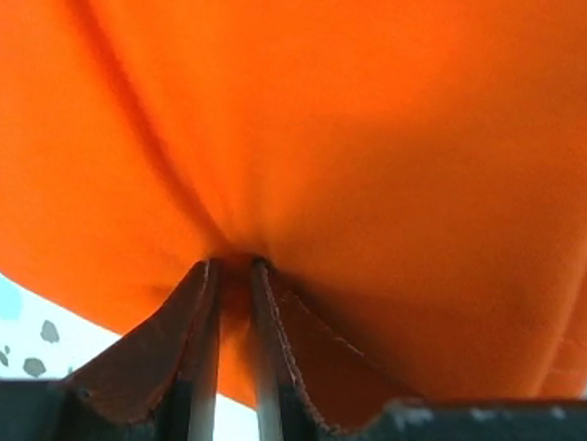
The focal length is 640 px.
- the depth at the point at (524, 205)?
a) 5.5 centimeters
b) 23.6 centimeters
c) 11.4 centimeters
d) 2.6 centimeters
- c
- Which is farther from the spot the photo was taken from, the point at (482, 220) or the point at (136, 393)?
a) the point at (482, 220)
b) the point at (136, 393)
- a
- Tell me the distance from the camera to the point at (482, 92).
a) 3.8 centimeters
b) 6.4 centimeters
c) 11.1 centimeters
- c
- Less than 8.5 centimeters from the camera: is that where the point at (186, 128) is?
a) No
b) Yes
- a
